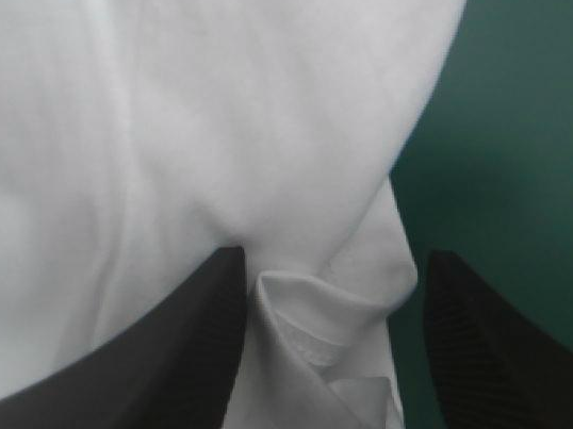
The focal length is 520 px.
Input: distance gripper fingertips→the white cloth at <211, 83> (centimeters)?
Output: 5.7
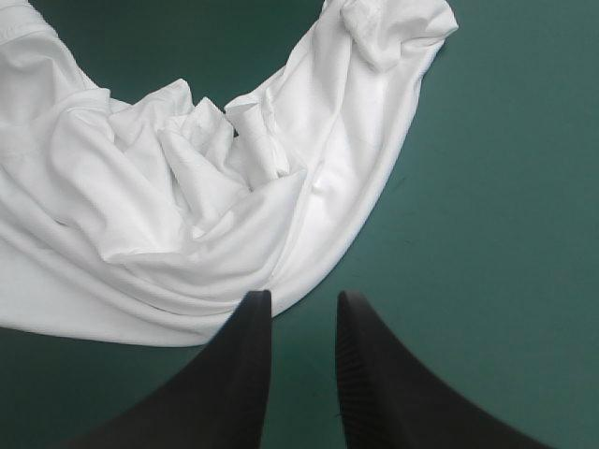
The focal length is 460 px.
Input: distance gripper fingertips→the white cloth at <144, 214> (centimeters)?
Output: 25.4
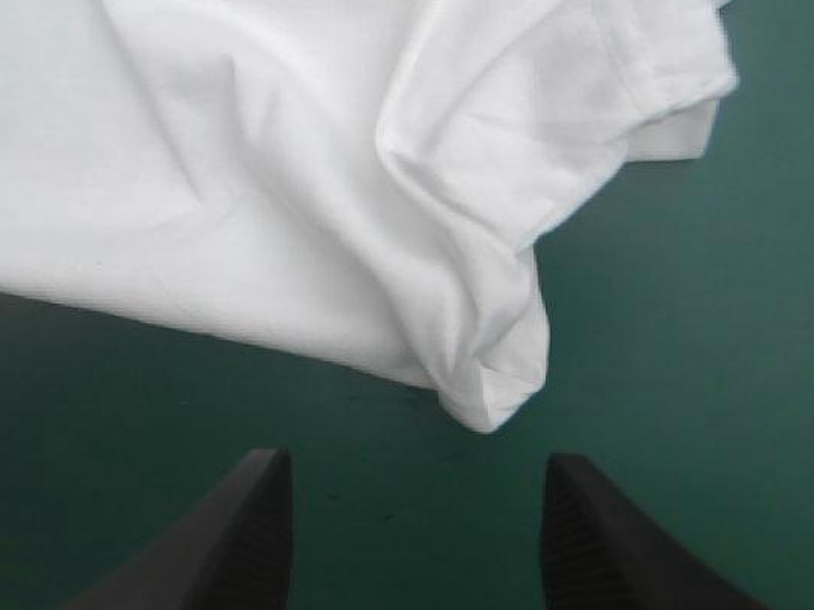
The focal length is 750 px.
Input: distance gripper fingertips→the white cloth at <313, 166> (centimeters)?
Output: 13.6
